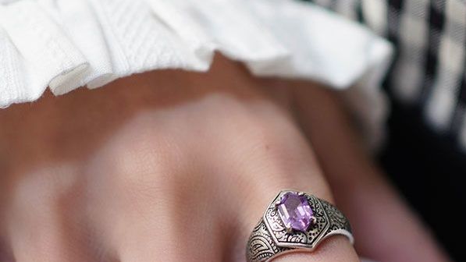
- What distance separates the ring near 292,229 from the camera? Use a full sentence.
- In this image, the depth of the ring near 292,229 is roughly 18.7 cm.
